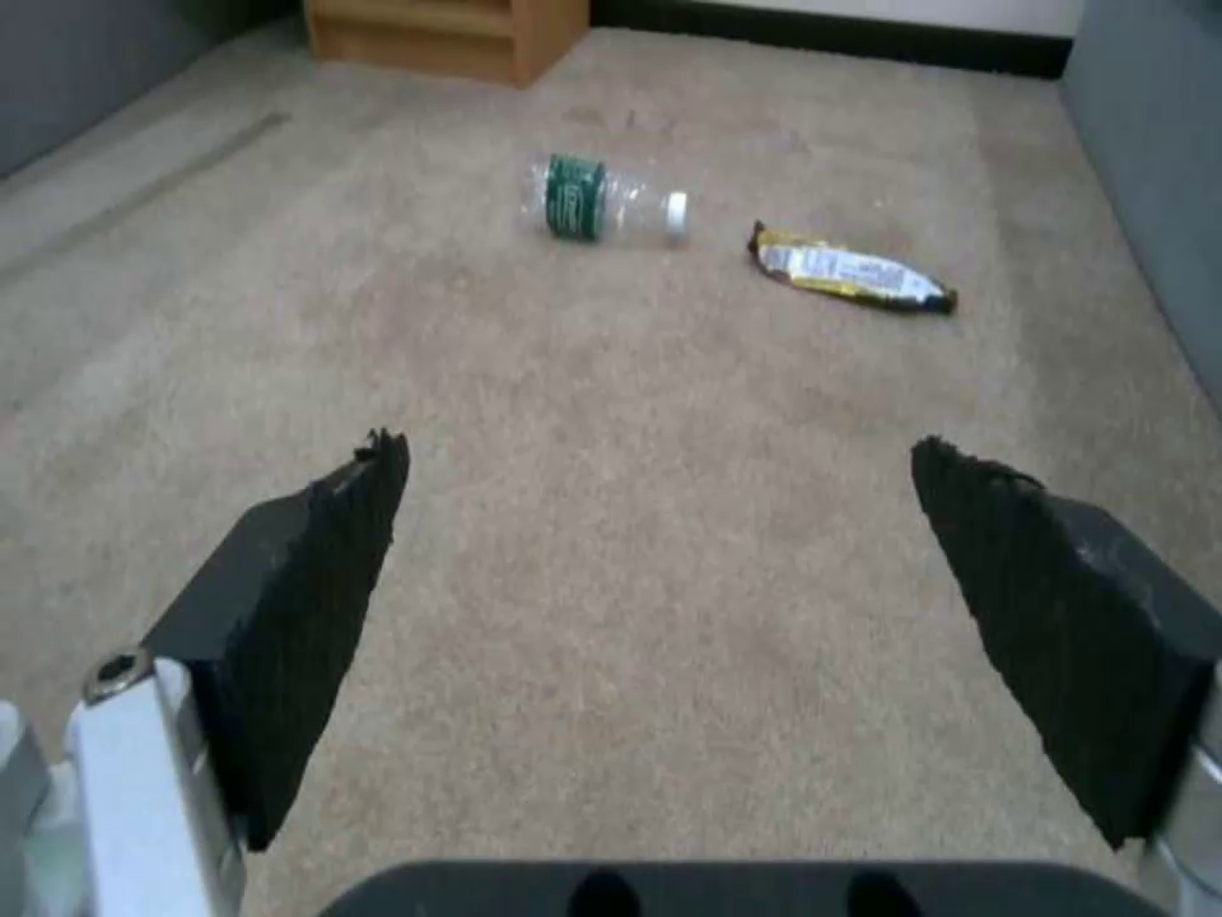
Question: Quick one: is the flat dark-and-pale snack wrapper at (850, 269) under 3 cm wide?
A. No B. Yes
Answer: A

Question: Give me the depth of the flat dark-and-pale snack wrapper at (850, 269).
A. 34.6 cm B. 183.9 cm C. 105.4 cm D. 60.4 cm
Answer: D

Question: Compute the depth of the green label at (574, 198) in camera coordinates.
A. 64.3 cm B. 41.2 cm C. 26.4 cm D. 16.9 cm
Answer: A

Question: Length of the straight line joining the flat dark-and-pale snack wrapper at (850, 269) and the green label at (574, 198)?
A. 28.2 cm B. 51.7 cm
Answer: A

